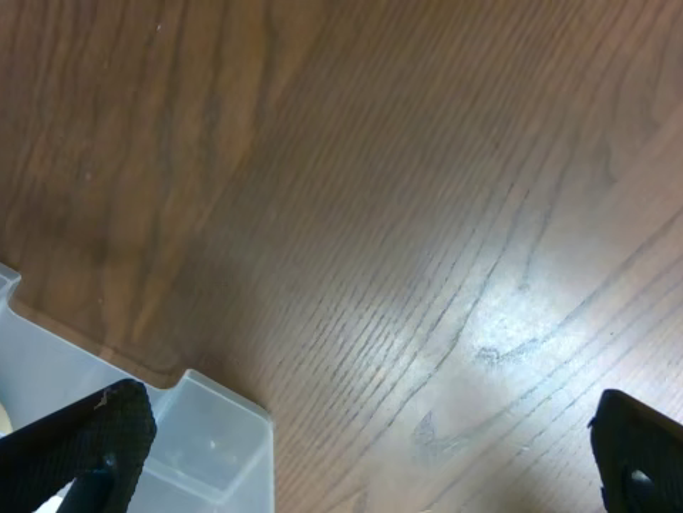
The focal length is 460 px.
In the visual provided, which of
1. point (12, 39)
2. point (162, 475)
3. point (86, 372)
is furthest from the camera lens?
point (162, 475)

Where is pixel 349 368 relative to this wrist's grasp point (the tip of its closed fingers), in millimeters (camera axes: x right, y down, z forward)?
(0, 35, 192)

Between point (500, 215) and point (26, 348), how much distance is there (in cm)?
28.2

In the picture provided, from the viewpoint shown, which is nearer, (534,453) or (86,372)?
(86,372)

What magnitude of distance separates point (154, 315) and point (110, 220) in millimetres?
59

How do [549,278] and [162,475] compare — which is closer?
[549,278]

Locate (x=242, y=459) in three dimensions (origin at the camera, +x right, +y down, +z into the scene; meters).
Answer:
(-0.064, 0.133, 0.306)

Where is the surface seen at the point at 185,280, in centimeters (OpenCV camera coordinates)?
(-8.7, 1.3, 26.4)

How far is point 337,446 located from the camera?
1.009 feet

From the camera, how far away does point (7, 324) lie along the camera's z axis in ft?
0.882

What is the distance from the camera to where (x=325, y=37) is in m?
0.224

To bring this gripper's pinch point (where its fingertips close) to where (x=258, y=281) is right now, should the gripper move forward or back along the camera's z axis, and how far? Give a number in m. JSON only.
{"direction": "forward", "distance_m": 0.171}

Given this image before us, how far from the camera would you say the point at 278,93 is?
23.2 cm

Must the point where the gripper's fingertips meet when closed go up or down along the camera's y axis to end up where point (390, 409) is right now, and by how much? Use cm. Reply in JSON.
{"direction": "down", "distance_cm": 6.5}

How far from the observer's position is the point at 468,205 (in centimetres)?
25.4

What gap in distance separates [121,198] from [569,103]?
0.792 ft

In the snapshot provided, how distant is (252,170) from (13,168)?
120 mm

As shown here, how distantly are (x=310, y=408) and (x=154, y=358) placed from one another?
3.93 inches

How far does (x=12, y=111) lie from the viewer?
0.759 ft

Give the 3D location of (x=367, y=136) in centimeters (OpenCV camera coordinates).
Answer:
(1.4, -6.3, 24.0)

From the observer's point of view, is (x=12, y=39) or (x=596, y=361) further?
(x=596, y=361)

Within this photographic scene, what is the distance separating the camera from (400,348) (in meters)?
0.284

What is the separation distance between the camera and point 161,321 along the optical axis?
0.892 ft

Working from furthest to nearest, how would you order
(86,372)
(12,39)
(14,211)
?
1. (86,372)
2. (14,211)
3. (12,39)

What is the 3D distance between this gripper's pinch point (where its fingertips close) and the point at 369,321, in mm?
182

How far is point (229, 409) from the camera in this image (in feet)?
0.960

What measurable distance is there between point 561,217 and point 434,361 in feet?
0.377
